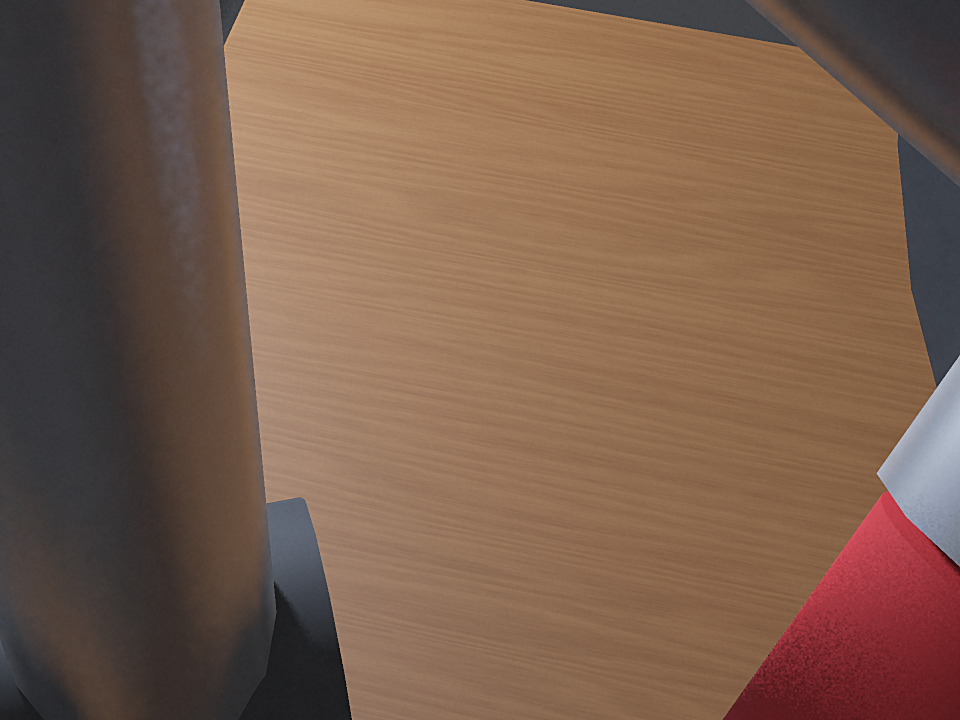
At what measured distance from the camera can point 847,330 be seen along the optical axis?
88.9 centimetres

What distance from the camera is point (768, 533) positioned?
0.83 m

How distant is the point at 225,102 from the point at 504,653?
0.41m

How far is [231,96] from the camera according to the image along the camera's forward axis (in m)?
0.97

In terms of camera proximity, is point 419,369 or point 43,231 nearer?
point 43,231

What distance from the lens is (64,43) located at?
34.5 cm

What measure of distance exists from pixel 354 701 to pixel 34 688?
8.47 inches

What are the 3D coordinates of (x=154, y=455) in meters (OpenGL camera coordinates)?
(-0.069, -0.020, -0.463)

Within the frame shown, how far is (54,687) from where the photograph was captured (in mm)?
566

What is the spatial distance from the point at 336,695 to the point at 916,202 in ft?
1.10

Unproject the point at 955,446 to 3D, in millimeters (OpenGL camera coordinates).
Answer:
(61, -11, -281)

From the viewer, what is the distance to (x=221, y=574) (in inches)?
20.91

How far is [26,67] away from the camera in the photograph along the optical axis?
34.5 centimetres

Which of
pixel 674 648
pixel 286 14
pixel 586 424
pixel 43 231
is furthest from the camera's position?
pixel 286 14

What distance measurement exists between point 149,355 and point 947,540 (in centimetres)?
20.1

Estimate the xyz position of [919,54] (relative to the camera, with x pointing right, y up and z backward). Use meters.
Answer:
(0.050, 0.035, -0.247)

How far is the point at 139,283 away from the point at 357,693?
395 millimetres

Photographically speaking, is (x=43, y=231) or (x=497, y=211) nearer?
(x=43, y=231)

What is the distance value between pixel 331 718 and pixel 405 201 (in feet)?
1.18

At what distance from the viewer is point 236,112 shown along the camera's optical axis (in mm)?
964

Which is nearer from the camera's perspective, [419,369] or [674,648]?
[674,648]

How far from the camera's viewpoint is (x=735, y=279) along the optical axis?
0.91m

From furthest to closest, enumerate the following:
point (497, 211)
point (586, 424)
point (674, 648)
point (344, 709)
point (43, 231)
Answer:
1. point (497, 211)
2. point (586, 424)
3. point (674, 648)
4. point (344, 709)
5. point (43, 231)
